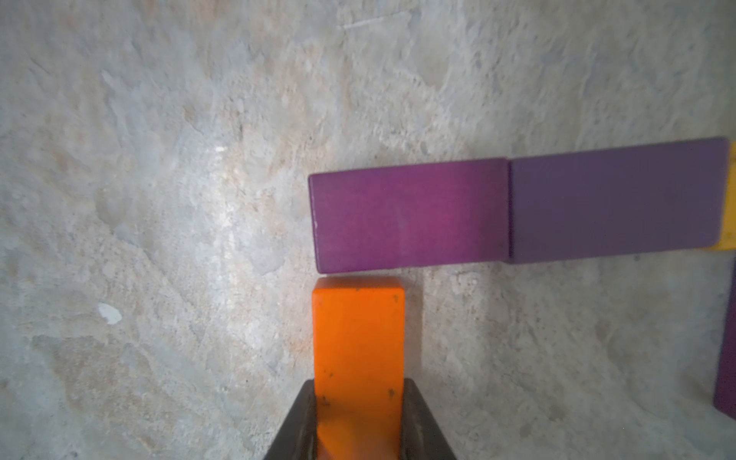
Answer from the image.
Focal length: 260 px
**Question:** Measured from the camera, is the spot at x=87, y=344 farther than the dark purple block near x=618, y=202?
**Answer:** Yes

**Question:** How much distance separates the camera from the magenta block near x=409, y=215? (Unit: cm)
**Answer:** 8.2 cm from the camera.

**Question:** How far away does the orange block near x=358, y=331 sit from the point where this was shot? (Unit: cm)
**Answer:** It's roughly 8.1 cm from the lens.

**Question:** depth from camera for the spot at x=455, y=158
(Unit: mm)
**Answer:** That's 94 mm.

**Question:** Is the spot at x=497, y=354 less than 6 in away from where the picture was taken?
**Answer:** Yes

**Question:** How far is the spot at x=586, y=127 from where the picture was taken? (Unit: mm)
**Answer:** About 92 mm.

